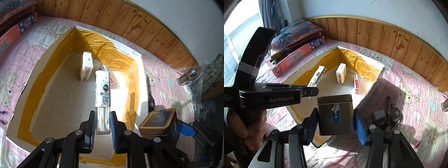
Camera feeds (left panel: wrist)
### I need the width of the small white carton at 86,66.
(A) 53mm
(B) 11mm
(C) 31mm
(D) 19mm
C

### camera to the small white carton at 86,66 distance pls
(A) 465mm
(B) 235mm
B

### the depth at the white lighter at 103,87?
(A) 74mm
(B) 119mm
B

